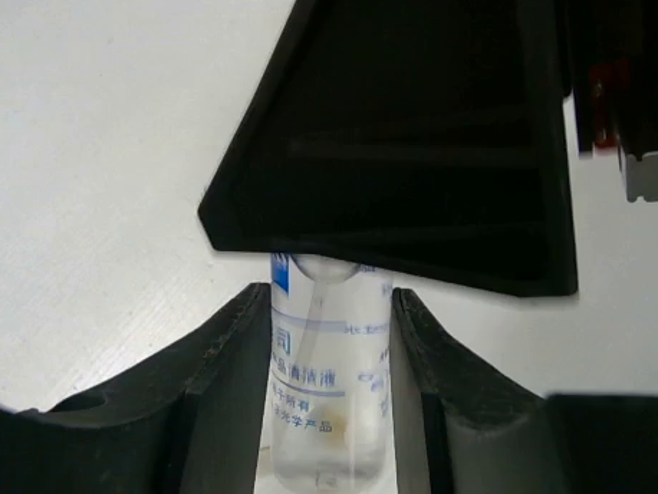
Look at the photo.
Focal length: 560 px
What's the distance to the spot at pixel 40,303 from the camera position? approximately 357 millimeters
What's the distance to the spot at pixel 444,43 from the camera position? approximately 90 millimeters
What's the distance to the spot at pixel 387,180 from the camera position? approximately 104 millimeters
